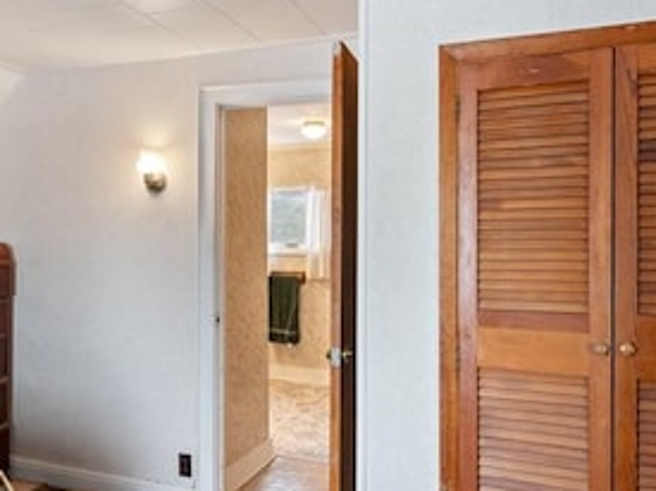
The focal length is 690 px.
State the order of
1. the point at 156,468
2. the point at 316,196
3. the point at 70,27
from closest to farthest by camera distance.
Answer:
the point at 70,27, the point at 156,468, the point at 316,196

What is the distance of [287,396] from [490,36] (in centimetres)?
444

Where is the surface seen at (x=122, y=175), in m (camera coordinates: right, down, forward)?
(-1.10, -0.37, 3.57)

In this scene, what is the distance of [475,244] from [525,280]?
178 mm

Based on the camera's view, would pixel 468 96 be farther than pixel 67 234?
No

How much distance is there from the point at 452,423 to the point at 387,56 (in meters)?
1.19

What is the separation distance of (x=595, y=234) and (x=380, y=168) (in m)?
0.66

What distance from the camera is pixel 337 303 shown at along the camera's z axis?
2419 millimetres

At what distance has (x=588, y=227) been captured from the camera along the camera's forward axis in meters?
2.11

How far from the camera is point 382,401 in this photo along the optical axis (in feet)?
7.62

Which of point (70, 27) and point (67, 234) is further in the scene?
point (67, 234)

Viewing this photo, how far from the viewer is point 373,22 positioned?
2.32m

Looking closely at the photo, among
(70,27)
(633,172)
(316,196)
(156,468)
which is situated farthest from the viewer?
(316,196)

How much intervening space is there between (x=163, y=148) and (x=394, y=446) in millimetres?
1966

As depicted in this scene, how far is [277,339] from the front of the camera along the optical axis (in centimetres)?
662

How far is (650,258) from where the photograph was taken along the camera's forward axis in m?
2.07

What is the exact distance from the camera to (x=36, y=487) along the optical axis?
11.9ft

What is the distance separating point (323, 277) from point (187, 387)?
3.18 m

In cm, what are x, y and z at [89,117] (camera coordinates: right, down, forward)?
(-131, -70, 363)

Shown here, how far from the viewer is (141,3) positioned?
269 centimetres

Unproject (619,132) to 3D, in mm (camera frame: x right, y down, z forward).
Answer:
(805, -321, 2076)

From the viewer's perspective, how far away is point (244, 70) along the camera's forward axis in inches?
133

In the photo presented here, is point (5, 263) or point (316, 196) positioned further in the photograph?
point (316, 196)
